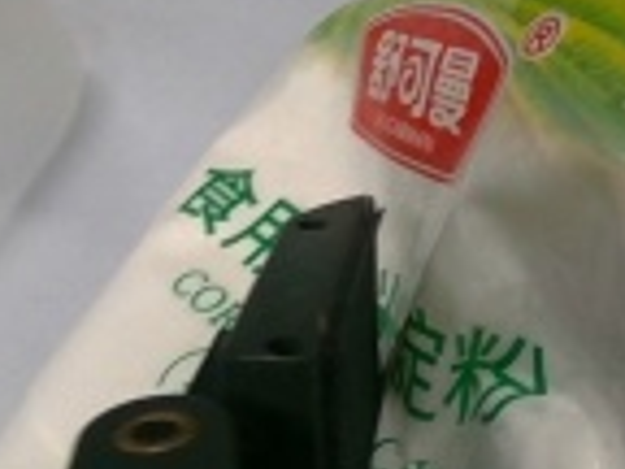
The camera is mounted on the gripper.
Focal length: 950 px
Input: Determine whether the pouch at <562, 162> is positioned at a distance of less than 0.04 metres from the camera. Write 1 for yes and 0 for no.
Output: 0
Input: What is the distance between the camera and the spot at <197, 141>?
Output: That's 0.179 metres.
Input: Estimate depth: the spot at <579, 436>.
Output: The depth is 0.080 metres.
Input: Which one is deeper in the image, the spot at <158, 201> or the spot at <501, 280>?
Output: That would be the spot at <158, 201>.
